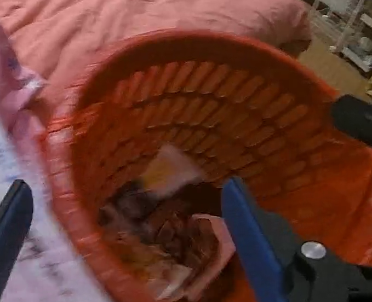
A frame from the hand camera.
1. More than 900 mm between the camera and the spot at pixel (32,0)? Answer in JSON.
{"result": false}
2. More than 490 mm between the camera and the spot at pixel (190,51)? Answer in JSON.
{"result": false}
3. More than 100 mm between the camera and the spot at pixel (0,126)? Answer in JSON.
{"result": true}
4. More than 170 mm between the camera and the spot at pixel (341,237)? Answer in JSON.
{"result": true}
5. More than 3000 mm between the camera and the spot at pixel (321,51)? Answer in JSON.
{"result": false}
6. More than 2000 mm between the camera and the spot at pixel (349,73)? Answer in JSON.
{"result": false}
